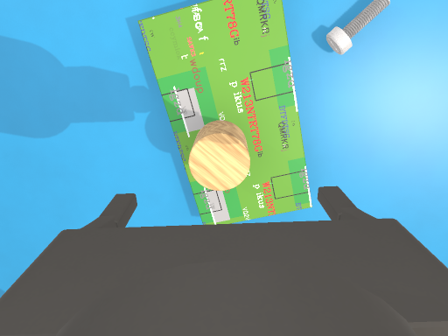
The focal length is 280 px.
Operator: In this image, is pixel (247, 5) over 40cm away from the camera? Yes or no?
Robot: no
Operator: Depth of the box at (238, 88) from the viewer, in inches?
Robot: 8.4in
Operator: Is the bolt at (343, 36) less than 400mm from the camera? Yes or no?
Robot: yes
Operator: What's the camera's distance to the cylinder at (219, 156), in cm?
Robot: 19.2cm
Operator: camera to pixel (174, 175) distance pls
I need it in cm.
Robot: 26.4cm
